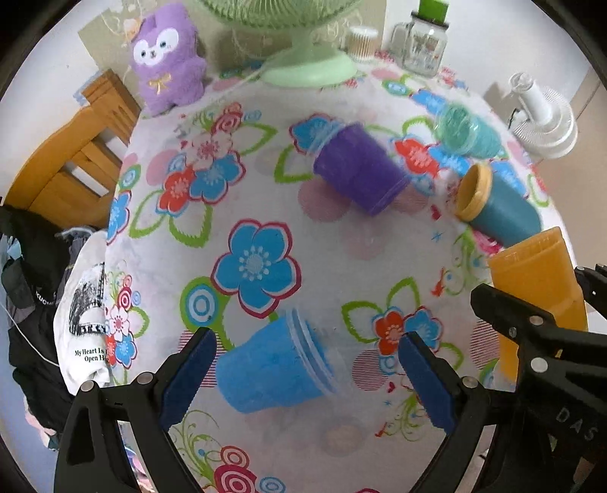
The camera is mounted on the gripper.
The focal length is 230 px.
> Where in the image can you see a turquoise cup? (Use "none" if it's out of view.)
466,131
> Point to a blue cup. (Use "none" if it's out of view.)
273,368
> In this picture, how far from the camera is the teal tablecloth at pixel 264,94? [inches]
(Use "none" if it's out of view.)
none
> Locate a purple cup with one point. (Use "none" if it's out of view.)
356,167
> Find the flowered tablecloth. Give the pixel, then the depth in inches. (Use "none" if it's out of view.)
246,197, 9.4 inches
